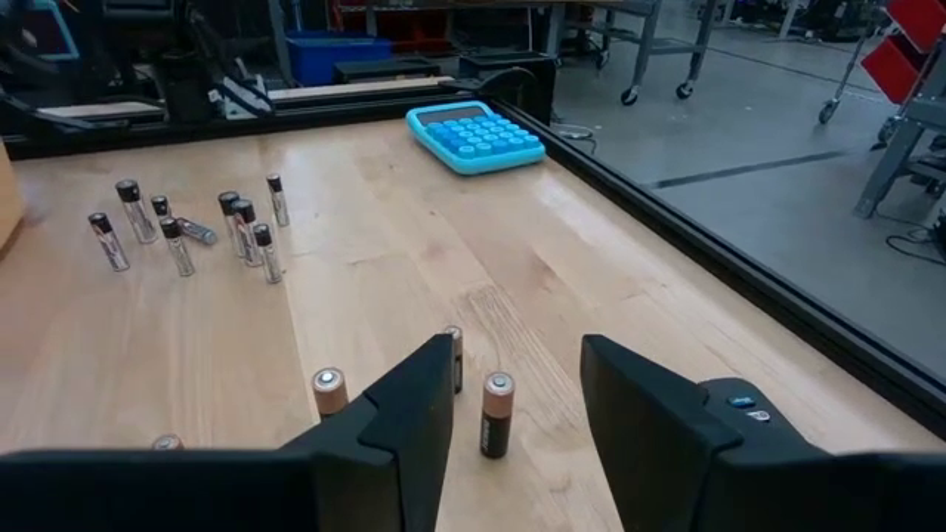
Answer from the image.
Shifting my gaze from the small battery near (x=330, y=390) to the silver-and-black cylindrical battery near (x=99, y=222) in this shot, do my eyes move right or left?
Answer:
Left.
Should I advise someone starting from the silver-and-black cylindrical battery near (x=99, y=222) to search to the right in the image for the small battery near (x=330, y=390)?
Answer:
Yes.
